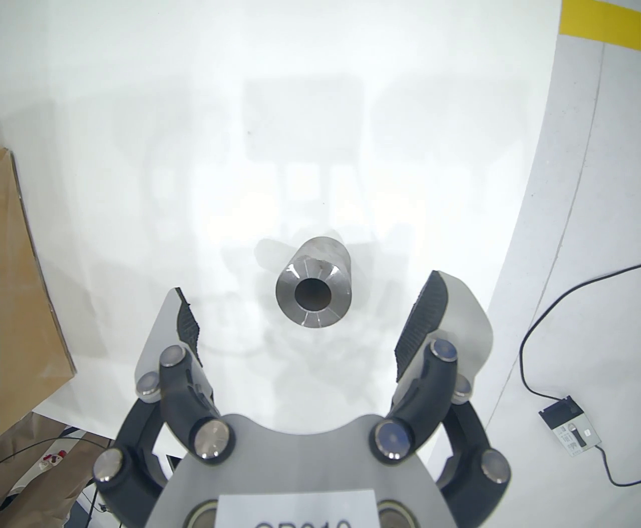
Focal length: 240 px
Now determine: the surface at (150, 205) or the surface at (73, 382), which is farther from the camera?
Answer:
the surface at (73, 382)
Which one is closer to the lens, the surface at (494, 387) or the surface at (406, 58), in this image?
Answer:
the surface at (406, 58)
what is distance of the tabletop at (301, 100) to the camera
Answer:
135 millimetres
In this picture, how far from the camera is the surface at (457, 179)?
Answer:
139 millimetres
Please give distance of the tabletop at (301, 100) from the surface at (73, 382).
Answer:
360 millimetres
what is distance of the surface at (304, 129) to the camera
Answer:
141 millimetres
